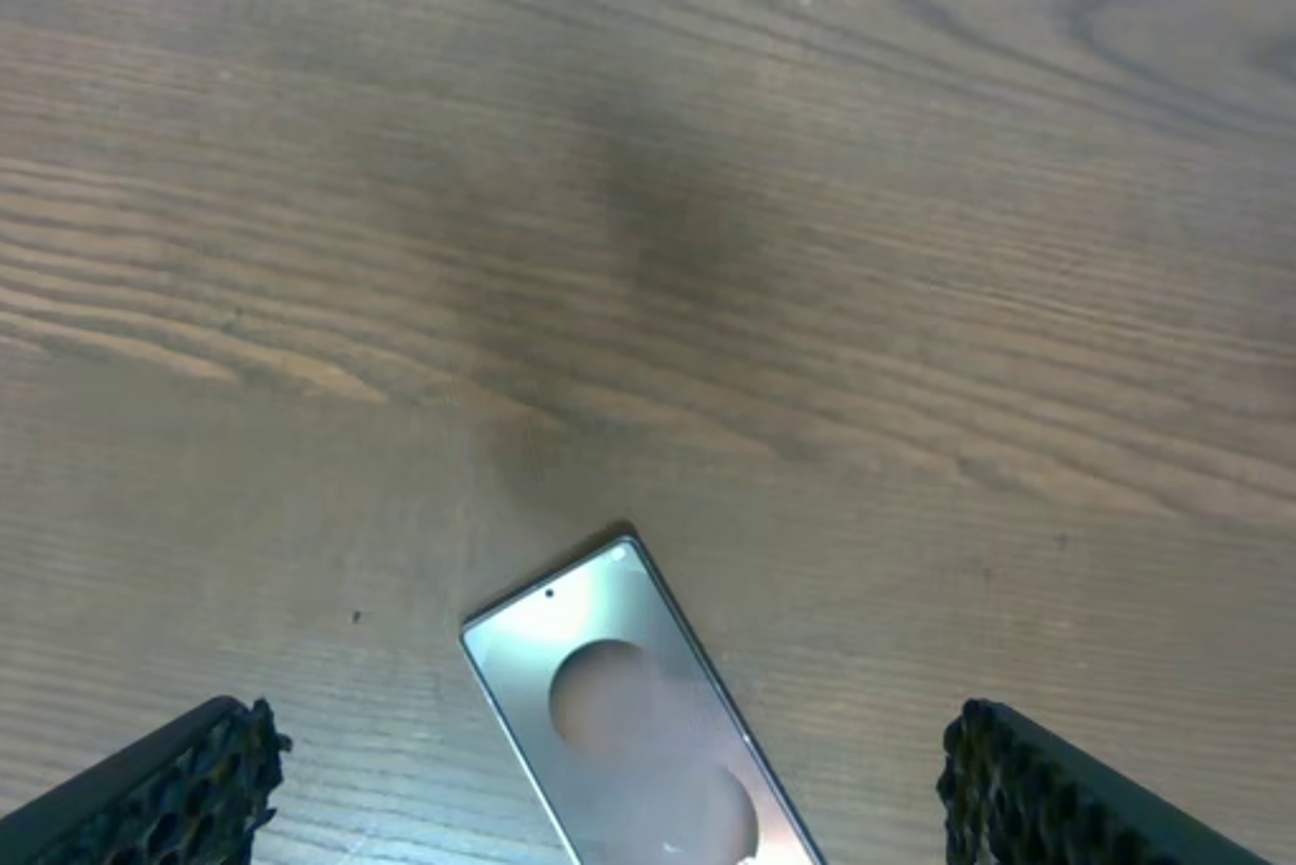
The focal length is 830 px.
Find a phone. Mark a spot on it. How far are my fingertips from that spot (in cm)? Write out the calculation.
Where the fingertips would meet: pixel (604, 749), depth ~ 9.5 cm
Phone: pixel (670, 810), depth ~ 31.1 cm
Ahead = object depth - fingertip depth = 31.1 - 9.5 = 21.6 cm
Right of the fingertips ~ 2.3 cm
Down from the fingertips ~ 10.0 cm
Distance = sqrt(ahead**2 + right**2 + down**2) = sqrt(21.6**2 + 2.3**2 + 10.0**2) = 23.9 cm
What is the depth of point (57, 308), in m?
0.328
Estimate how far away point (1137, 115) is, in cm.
40.0
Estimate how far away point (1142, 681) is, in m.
0.340
